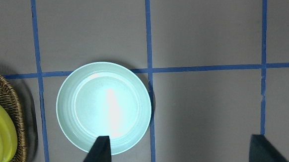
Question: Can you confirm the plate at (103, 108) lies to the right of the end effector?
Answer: no

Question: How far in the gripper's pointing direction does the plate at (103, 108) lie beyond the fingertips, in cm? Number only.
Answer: 32.8

